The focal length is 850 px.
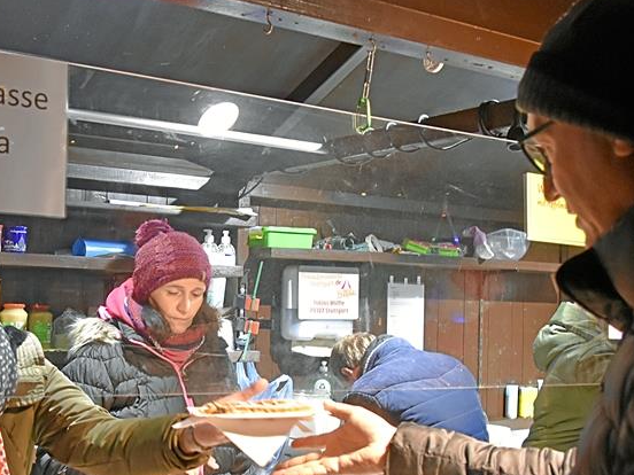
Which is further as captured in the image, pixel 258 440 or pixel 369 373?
pixel 369 373

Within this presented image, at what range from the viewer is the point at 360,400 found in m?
1.66

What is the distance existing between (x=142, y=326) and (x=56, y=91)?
1.28 ft

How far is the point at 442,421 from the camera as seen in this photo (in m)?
2.00

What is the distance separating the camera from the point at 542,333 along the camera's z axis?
187cm

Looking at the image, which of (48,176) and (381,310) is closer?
(48,176)

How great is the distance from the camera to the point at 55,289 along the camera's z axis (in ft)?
3.91

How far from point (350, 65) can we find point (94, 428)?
5.80 ft

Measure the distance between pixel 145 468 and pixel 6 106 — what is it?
64 centimetres

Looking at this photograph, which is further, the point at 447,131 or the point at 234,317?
the point at 447,131

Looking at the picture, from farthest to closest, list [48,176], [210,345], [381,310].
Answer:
[381,310] > [210,345] > [48,176]

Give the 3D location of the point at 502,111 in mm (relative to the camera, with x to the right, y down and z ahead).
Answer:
(392, -267, 1887)

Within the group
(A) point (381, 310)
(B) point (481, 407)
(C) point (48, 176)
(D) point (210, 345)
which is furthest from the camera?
(B) point (481, 407)

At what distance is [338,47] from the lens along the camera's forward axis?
9.40 ft

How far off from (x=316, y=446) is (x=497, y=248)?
0.68 metres

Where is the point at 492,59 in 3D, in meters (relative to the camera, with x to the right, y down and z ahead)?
(0.31, -0.32, 1.58)

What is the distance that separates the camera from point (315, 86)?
2.95 m

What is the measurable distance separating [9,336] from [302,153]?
0.61 meters

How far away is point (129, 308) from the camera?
1.30m

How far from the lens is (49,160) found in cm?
112

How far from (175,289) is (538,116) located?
0.64 meters

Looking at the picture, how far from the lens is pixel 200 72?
9.35 feet

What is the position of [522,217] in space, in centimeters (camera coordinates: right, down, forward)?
(43, -4, 185)
